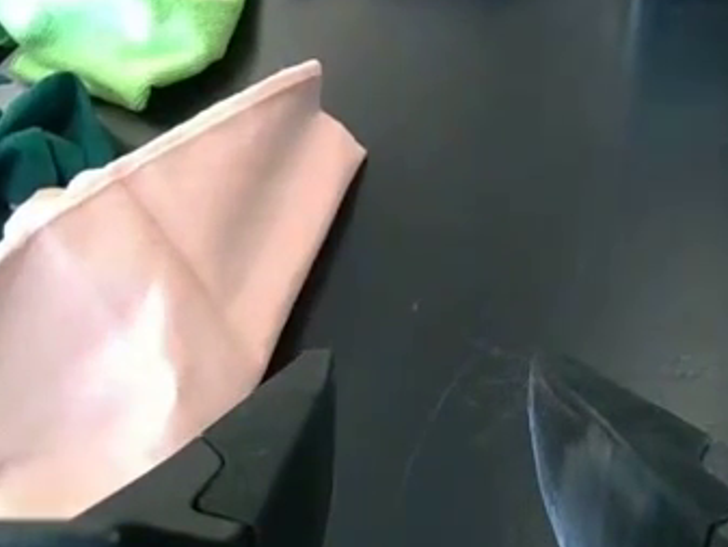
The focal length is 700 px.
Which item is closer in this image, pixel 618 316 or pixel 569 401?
pixel 569 401

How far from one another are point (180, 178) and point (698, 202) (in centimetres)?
20.6

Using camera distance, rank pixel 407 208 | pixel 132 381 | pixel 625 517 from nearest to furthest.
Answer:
pixel 625 517 → pixel 132 381 → pixel 407 208

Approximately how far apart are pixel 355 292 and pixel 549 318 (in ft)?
0.261

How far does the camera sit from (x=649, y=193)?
0.934 feet

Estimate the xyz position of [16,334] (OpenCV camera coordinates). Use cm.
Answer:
(-12.5, 2.2, 25.2)

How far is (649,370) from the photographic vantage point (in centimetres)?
24.1

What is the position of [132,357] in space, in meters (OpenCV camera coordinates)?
(-0.083, 0.030, 0.254)

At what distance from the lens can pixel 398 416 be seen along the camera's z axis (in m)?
0.255

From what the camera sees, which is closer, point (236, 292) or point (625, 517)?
point (625, 517)

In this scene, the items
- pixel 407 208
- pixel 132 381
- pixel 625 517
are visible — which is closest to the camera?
pixel 625 517

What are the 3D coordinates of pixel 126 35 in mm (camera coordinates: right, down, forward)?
(-137, -137, 403)

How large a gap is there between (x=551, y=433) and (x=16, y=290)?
0.217 m

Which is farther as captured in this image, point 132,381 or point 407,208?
point 407,208

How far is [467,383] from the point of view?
0.255 metres

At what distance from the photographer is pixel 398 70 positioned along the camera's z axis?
1.217 ft

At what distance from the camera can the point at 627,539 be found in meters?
0.073

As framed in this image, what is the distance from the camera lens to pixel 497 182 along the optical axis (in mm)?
308

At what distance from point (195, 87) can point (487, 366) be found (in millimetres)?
251

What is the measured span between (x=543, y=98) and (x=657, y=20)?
3.05 inches

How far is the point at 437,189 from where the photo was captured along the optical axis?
314 millimetres

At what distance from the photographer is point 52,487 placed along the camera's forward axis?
0.252 m

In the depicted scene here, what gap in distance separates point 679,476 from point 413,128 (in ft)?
0.952
